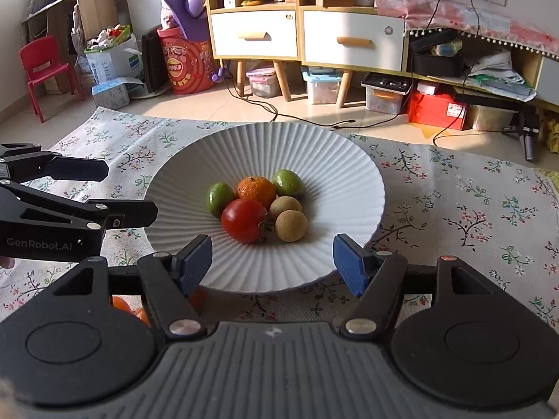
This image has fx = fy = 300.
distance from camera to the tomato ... 9in.
